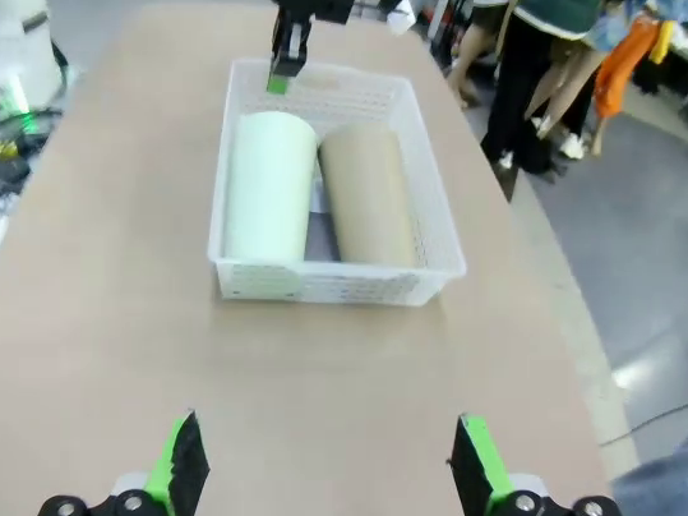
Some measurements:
<question>How far apart are the tan cup at pixel (370,193) and the point at (536,13) in real space, point to point? (Unit: cm)</question>
<answer>Approx. 155.3 cm</answer>
<question>How far apart are the basket at pixel (326,280) and the mint cup at pixel (268,187) in real space, point to point? (Unit: cm)</question>
<answer>Approx. 9.3 cm</answer>
<question>How far apart are the point at (475,314) and the point at (430,457) in real space, point to point? (Unit: cm)</question>
<answer>Approx. 16.1 cm</answer>
<question>How far apart are the point at (167,367) and the point at (77,147) in real space, point to point? (Unit: cm)</question>
<answer>Approx. 32.0 cm</answer>
